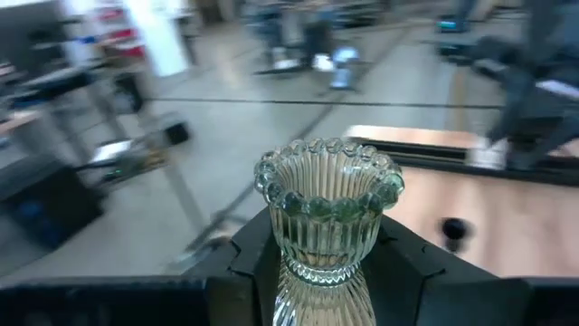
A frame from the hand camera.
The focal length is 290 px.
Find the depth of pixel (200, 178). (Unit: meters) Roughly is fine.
2.5
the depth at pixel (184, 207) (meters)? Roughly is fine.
2.2
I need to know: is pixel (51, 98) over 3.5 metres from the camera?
no
